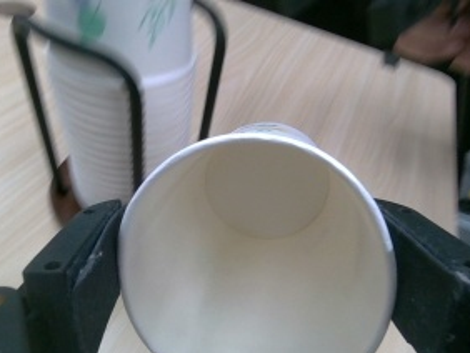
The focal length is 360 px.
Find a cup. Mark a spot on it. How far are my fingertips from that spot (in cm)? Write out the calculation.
Where the fingertips would meet: pixel (239, 223), depth ≈ 11.4 cm
Cup: pixel (255, 260), depth ≈ 13.5 cm
Forward = object depth − fingertip depth = 13.5 − 11.4 = 2.1 cm
Right of the fingertips ≈ 0.8 cm
Down from the fingertips ≈ 1.5 cm
Straight-line distance = √(forward² + right² + down²) = √(2.1² + 0.8² + 1.5²) = 2.7 cm
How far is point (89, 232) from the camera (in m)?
0.080
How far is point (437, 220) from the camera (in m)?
0.297
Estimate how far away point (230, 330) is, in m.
0.099
